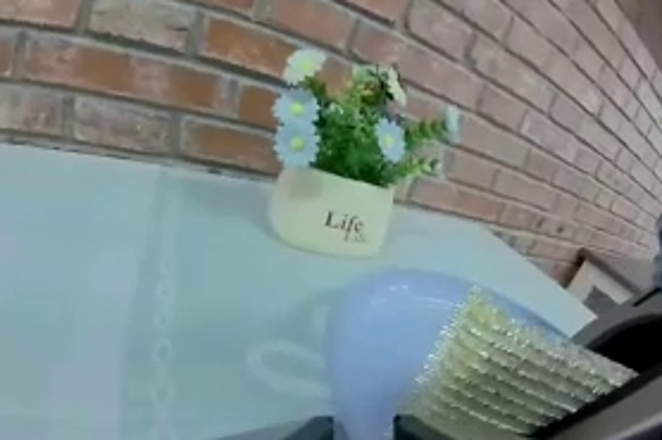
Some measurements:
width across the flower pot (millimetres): 70
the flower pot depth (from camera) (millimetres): 318
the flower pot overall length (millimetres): 116
